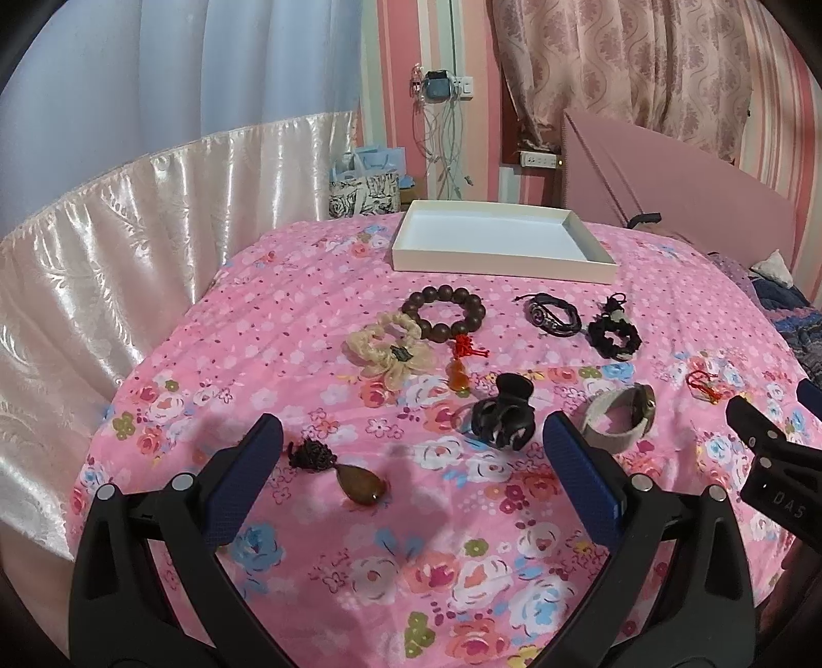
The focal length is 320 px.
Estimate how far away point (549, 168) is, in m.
1.04
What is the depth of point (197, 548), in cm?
4.1
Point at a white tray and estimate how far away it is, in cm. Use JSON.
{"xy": [446, 237], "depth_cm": 53.0}
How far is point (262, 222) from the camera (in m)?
0.62
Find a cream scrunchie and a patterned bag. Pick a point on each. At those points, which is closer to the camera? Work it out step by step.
Cream scrunchie: at (386, 358), depth ≈ 28.8 cm
Patterned bag: at (363, 191), depth ≈ 81.5 cm
Comparison: 28.8 < 81.5
Answer: cream scrunchie
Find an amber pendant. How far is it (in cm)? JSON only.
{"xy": [360, 485], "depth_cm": 20.4}
